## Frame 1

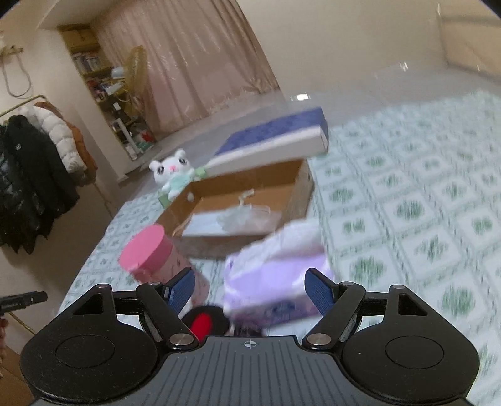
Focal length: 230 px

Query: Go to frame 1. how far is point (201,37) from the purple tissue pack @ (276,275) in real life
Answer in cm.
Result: approx. 221.8 centimetres
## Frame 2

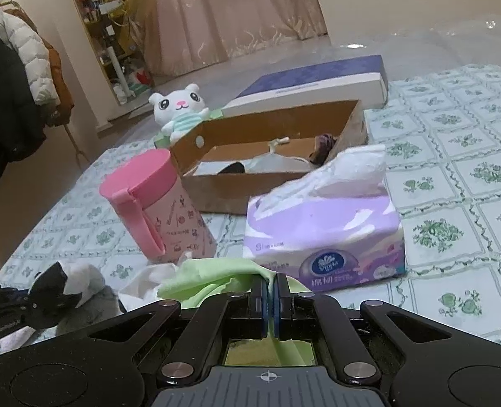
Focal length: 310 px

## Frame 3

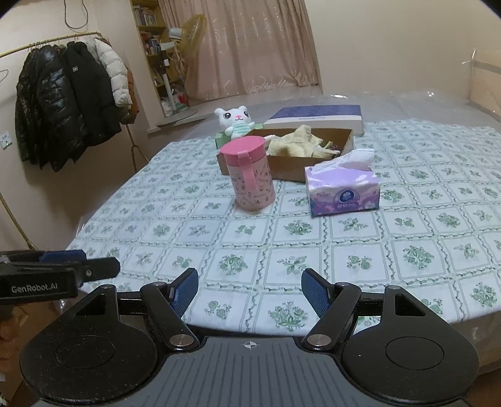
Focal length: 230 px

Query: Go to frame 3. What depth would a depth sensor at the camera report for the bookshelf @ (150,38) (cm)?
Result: approx. 175.0 centimetres
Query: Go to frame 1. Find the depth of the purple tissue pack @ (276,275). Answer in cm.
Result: approx. 26.0 centimetres
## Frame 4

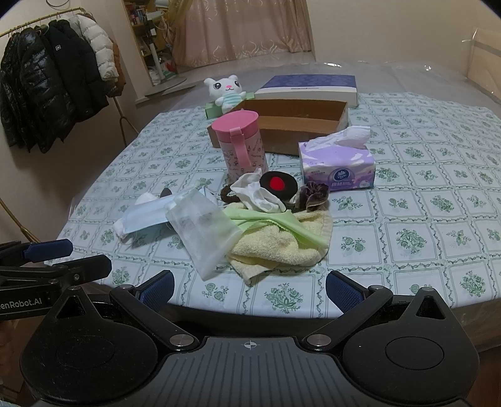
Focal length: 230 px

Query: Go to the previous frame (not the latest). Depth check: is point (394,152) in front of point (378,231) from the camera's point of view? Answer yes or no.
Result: no
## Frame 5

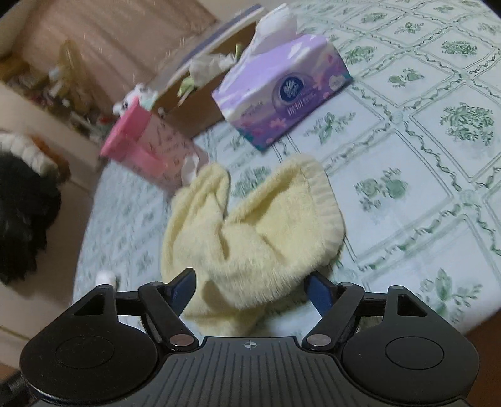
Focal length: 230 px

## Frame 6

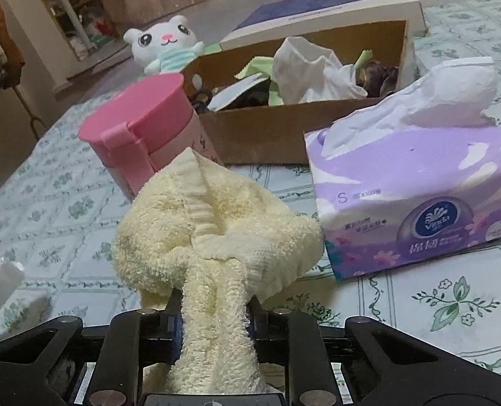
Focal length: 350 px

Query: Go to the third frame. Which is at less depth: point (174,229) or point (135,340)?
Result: point (135,340)
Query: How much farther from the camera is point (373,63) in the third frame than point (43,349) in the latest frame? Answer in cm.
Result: 108.4 centimetres
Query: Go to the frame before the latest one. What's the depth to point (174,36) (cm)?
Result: approx. 155.2 centimetres
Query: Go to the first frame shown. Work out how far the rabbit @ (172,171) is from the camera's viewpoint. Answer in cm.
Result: approx. 66.8 centimetres
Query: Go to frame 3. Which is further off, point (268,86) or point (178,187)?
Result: point (268,86)
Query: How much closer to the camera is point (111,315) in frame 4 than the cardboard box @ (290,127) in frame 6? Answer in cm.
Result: 23.7 centimetres
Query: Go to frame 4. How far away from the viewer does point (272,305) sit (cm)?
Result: approx. 30.2 centimetres
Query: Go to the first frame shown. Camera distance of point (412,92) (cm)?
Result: approx. 64.2 centimetres
